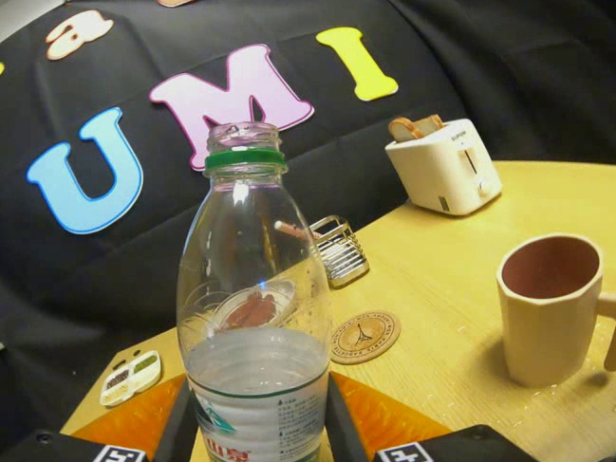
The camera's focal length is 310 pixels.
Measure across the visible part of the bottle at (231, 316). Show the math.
Physical size ≈ 5.5 cm
Edges: (178, 319), (328, 311)
Size in pixels = sqrt((328 - 178)^2 + (319 - 311)^2) = 150 px
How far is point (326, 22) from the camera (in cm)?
68.9
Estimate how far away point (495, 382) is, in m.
0.19
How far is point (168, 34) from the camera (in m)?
0.64
